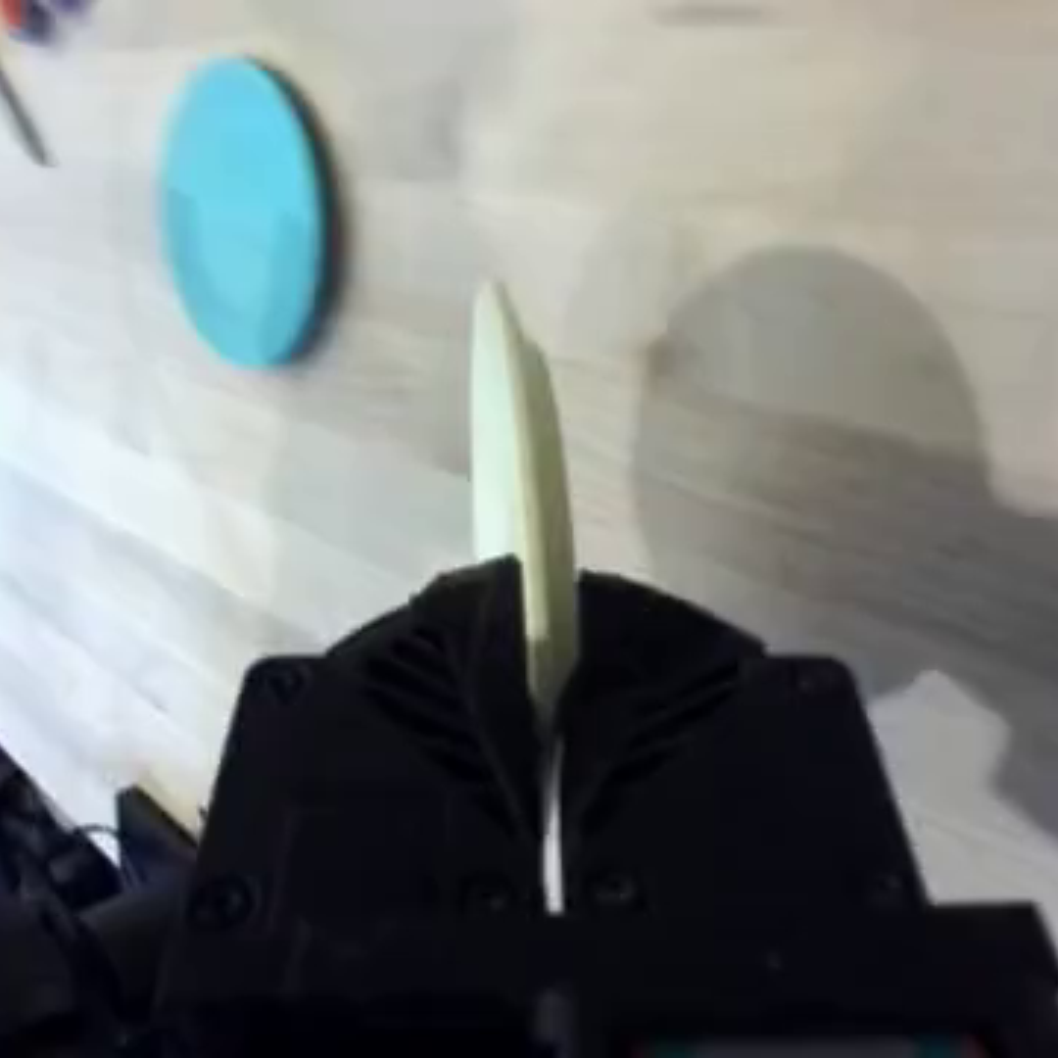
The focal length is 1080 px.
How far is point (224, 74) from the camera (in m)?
0.404
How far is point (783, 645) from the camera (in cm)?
28.3
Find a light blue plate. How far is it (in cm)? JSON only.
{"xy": [242, 177], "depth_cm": 41.2}
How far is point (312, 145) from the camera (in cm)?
38.5
